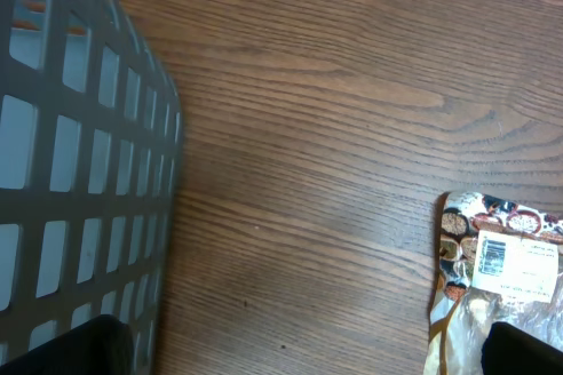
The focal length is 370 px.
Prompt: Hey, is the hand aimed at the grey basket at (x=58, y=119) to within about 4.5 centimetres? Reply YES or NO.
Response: NO.

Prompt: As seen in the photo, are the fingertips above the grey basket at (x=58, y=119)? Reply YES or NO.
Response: NO.

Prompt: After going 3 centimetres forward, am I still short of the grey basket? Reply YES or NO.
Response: YES.

